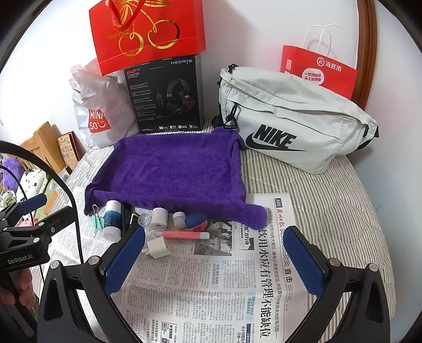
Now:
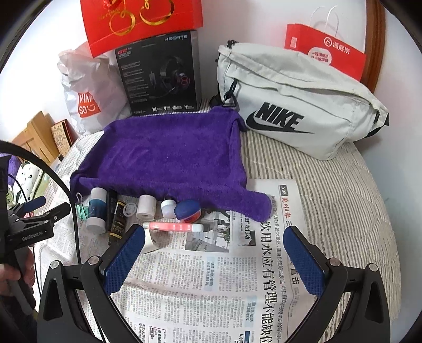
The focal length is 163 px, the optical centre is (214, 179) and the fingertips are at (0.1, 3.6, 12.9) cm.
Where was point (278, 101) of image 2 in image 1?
[274, 123]
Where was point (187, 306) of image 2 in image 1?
[197, 301]
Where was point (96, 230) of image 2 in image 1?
[111, 238]
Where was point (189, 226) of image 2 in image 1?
[197, 234]
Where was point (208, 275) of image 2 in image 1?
[214, 275]
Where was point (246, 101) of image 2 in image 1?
[245, 123]
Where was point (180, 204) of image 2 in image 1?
[189, 216]
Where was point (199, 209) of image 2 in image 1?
[205, 219]
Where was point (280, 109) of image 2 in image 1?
[276, 130]
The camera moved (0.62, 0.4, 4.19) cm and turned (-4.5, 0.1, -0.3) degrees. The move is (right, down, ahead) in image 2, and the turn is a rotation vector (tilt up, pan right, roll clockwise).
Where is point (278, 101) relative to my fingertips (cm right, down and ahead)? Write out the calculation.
In image 1: (274, 123)
Lens distortion: too large to triangulate
Depth by eye ≈ 26.4 cm
Right of the camera ≈ 12.1 cm
Down from the camera ≈ -14.6 cm
From the fingertips = (right, down, depth) − fingertips = (12.1, -14.6, 26.4) − (0.1, 3.6, 12.9) = (12.0, -18.2, 13.5) cm
If I closed now, would that point be between the fingertips? no
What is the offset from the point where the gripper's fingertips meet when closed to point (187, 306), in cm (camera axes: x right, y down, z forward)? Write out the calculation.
In image 1: (197, 301)
Lens distortion: large, but it mostly cancels out here
Without the rotation = (197, 301) rotated by (4.5, -0.1, 0.3) degrees = (197, 282)
Shift in y = 282 − 306 = -24 px
Pixels from centre = 282 − 179 = 103 px
Depth = (focal length × move down − pixels from centre × move ahead) ÷ shift = (163 × 0.4 − 103 × 4.19) ÷ (-24) = (65.2 − 431.57) ÷ (-24) = -366.37 ÷ (-24) = 15.3 cm
Right of the camera ≈ -3.3 cm
Down from the camera ≈ 15.6 cm
From the fingertips = (right, down, depth) − fingertips = (-3.3, 15.6, 15.3) − (0.1, 3.6, 12.9) = (-3.4, 12.0, 2.4) cm
If I closed now, would that point be between the fingertips? no
